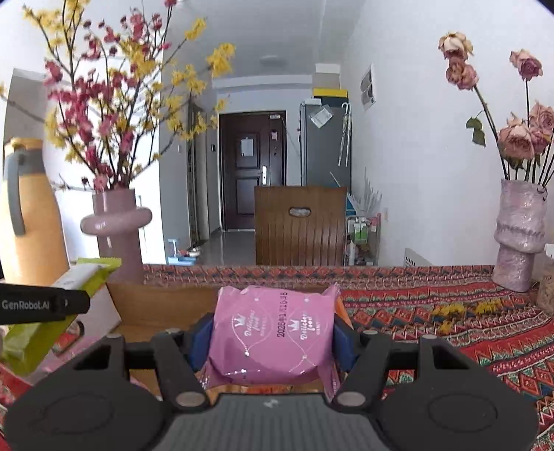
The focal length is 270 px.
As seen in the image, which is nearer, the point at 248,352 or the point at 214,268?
the point at 248,352

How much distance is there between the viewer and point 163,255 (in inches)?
107.49

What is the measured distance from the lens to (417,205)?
1311 mm

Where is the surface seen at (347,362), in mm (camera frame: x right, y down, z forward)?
(26, 50, 89)

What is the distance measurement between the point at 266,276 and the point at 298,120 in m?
4.213

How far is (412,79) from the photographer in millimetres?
1214

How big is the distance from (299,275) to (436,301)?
28.2cm

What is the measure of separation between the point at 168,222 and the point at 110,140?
8.504ft

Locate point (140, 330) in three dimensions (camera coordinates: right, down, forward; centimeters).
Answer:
(-19.3, 14.3, 33.2)

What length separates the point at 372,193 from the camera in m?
2.143

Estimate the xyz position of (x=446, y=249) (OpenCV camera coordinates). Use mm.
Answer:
(718, 85, 1001)

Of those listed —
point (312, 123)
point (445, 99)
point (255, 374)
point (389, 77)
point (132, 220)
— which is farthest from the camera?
point (312, 123)

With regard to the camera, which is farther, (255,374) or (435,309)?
(435,309)

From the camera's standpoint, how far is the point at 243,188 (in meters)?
4.727

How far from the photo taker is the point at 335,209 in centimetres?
111.6

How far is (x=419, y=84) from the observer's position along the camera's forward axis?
44.87 inches

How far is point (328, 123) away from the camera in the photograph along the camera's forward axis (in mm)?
2850

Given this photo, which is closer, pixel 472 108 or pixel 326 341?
pixel 326 341

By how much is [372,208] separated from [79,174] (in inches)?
125.13

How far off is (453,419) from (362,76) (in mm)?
2637

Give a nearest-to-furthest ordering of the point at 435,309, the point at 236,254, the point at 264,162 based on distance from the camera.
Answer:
the point at 435,309 → the point at 236,254 → the point at 264,162

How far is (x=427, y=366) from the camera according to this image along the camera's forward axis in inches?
2.47

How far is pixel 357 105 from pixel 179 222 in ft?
7.754
